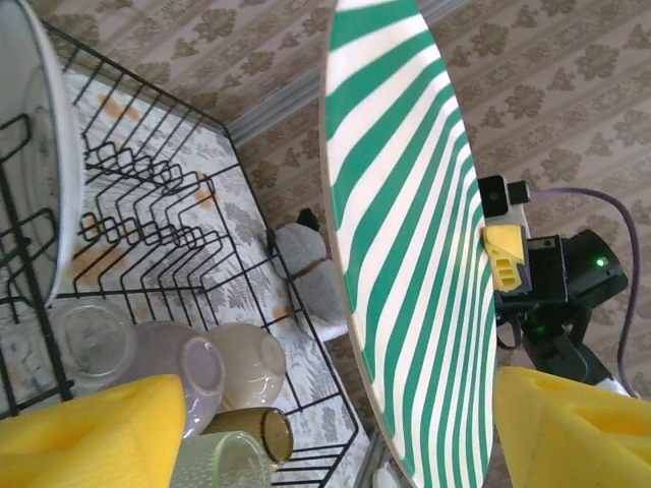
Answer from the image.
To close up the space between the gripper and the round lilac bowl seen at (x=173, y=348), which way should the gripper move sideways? Left.
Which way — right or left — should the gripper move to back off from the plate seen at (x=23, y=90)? Right.
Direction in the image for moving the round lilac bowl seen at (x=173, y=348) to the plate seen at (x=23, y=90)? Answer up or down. Up.
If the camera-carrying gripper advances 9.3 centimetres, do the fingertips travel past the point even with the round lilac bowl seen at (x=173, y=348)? Nope.
